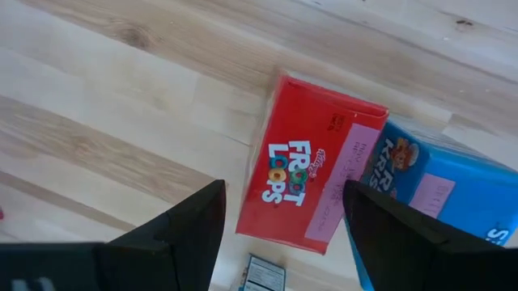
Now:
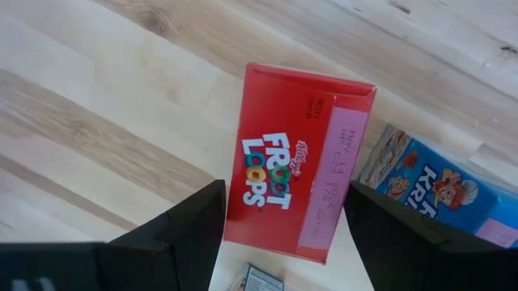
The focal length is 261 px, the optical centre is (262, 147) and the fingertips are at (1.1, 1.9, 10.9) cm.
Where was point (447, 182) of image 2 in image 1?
[401, 149]
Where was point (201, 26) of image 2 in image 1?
[178, 36]
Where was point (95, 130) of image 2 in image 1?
[92, 143]
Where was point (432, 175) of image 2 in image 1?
[390, 145]
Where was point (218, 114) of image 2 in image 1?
[204, 116]
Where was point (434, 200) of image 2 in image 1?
[391, 167]
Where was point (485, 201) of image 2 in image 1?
[423, 159]
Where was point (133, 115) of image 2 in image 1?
[125, 126]
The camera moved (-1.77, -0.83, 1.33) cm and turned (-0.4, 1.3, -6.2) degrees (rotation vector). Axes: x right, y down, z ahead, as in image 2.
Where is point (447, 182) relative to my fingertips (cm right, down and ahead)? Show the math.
Match in image 1: (401, 149)
Lens distortion: small
Without the rotation = (401, 149) rotated by (0.4, -1.3, 6.2) degrees = (393, 162)
Parallax in x = 393 - 447 = -54 px
Pixels from centre = 393 - 262 = 131 px
Depth = (focal length · move right - pixels from centre · move ahead) / parallax = (261 · (-1.77) - 131 · 1.33) / (-54) = (-461.97 - 174.23) / (-54) = -636.2 / (-54) = 11.8 cm
Right of the camera = (x - centre x) · depth / focal length = (447 - 262) · 11.8 / 261 = 8.4 cm
Down from the camera = (y - centre y) · depth / focal length = (182 - 147) · 11.8 / 261 = 1.6 cm
Offset = (right, down, depth) - fingertips = (8.4, 1.6, 11.8) - (1.1, 1.9, 10.9) = (7.3, -0.3, 0.9) cm
Between the fingers? no
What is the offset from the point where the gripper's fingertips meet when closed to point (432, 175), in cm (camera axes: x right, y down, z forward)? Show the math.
Match in image 1: (390, 145)
Lens distortion: small
Without the rotation = (390, 145) rotated by (0.4, -1.3, 6.2) degrees = (382, 157)
Parallax in x = 382 - 432 = -50 px
Pixels from centre = 382 - 262 = 120 px
Depth = (focal length · move right - pixels from centre · move ahead) / parallax = (261 · (-1.77) - 120 · 1.33) / (-50) = (-461.97 - 159.6) / (-50) = -621.57 / (-50) = 12.4 cm
Right of the camera = (x - centre x) · depth / focal length = (432 - 262) · 12.4 / 261 = 8.1 cm
Down from the camera = (y - centre y) · depth / focal length = (175 - 147) · 12.4 / 261 = 1.3 cm
Offset = (right, down, depth) - fingertips = (8.1, 1.3, 12.4) - (1.1, 1.9, 10.9) = (7.0, -0.6, 1.5) cm
Between the fingers? no
